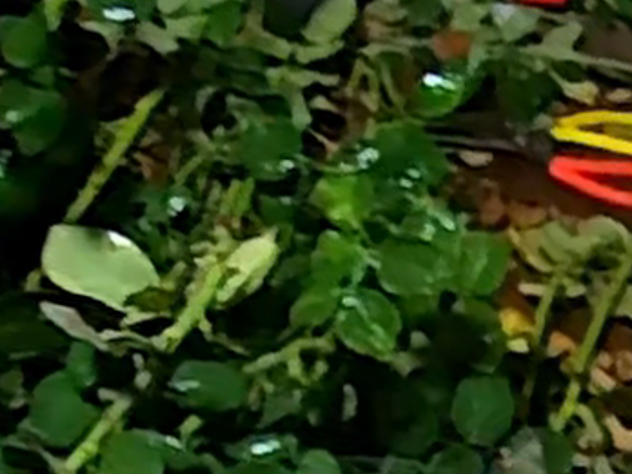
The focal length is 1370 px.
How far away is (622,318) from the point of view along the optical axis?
0.786 meters

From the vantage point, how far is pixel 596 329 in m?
0.779

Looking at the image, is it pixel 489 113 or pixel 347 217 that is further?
pixel 489 113

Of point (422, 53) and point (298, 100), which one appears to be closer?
point (298, 100)

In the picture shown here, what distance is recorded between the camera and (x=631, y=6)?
3.690 ft

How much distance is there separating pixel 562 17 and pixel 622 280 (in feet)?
1.205

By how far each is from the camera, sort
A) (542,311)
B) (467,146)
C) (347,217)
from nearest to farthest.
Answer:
(347,217) < (542,311) < (467,146)

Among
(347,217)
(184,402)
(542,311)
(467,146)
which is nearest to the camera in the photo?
(184,402)

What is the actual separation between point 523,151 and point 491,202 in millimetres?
101

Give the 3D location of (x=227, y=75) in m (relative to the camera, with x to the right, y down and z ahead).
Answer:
(-0.062, -0.115, 0.969)

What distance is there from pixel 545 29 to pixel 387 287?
1.909 ft

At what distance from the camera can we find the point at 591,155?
37.25 inches

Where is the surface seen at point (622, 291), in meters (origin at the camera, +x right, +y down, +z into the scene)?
(0.182, 0.032, 0.814)

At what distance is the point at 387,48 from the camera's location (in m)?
1.082

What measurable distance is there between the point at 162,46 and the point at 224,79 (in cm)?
12.0

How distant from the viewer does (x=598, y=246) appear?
84.0 cm

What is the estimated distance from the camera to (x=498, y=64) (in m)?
1.032

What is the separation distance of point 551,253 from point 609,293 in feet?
0.157

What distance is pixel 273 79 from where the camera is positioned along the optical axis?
1.025m

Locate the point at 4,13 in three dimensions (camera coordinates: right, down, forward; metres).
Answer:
(-0.161, -0.115, 0.705)

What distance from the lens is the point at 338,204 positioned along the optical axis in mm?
578

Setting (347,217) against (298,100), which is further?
(298,100)

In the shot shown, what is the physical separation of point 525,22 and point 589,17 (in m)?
0.056
